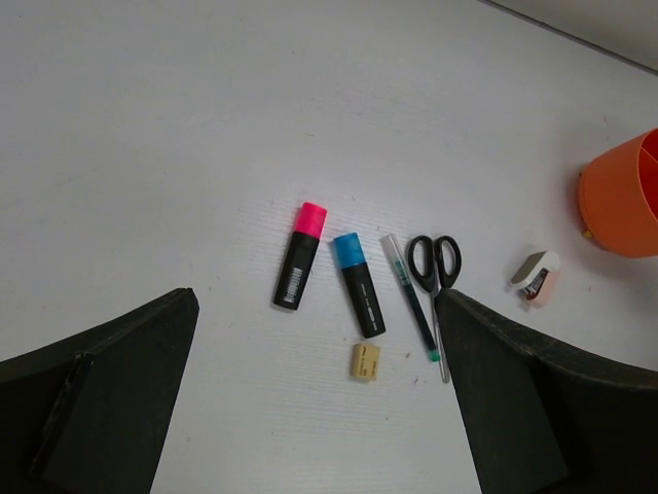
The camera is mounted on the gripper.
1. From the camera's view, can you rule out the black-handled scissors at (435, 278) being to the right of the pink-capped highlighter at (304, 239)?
No
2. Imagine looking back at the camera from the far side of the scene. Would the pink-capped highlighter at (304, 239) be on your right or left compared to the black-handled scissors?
Right
